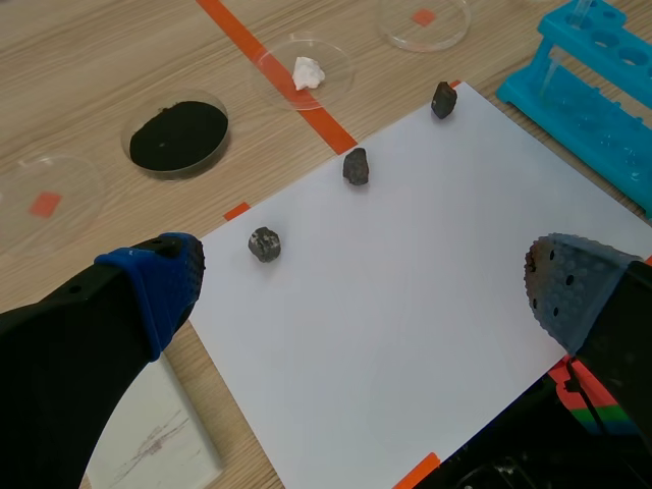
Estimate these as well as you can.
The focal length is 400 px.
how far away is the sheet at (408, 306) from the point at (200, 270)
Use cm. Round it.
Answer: 18 cm
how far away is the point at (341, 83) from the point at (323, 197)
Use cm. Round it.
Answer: 12 cm
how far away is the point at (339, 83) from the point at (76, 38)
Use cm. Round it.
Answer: 27 cm
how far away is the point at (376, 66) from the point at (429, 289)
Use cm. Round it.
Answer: 22 cm
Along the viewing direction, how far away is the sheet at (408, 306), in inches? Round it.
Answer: 10 in
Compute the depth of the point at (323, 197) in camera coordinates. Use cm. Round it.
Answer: 30 cm
